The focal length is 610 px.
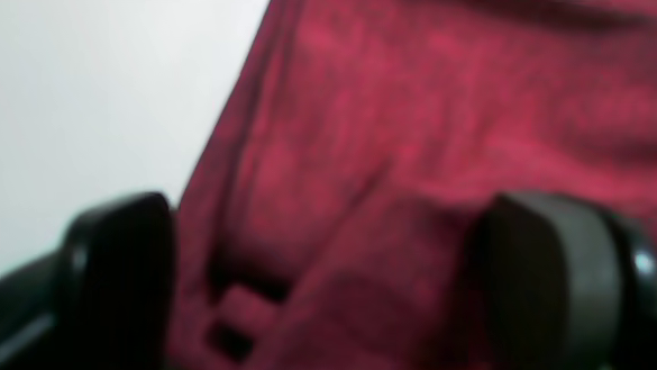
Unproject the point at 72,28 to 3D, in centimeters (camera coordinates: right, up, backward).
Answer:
(-5.7, 3.4, -14.3)

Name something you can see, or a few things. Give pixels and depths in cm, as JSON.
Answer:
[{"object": "t-shirt", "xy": [618, 117], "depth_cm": 14.9}]

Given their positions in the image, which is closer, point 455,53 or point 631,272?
point 631,272

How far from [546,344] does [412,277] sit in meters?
0.040

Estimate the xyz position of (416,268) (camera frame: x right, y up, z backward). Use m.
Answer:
(0.017, -0.016, -0.117)

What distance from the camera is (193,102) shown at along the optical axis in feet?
0.465

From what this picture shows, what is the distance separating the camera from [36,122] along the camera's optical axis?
137mm

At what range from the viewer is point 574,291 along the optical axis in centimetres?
7.4

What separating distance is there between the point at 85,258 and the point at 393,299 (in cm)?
6.2

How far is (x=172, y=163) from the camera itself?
13.8cm

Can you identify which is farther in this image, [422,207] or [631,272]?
[422,207]

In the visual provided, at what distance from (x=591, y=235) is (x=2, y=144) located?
0.120 metres

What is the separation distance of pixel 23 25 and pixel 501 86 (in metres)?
0.110

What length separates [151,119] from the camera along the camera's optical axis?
0.140 metres

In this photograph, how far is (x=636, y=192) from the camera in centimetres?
14.7

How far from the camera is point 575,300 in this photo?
0.074 meters

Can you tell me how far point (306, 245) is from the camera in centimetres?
13.0

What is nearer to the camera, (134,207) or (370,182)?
(134,207)
